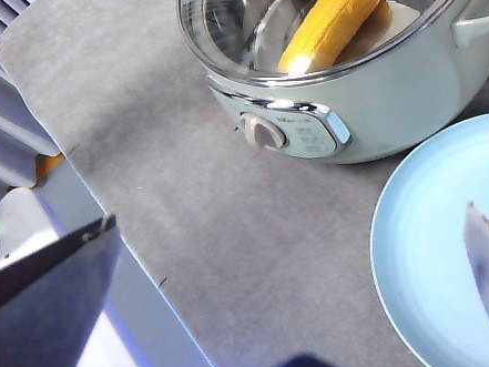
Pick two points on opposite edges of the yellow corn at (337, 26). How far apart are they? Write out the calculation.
True span ≈ 4.3 cm
Endpoints: (313, 7), (352, 38)
Span in the image = √((352 - 313)² + (38 - 7)²) = 50 px
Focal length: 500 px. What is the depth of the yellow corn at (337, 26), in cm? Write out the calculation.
Distance = focal length · true span / span in the image = 500 · 4.3 / 50 = 43.0 cm
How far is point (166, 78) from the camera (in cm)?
57.7
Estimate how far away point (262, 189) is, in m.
0.45
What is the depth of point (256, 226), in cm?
43.6
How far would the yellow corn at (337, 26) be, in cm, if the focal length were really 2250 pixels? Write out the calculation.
Distance = focal length · true span / span in the image = 2250 · 4.3 / 50 = 193.5 cm
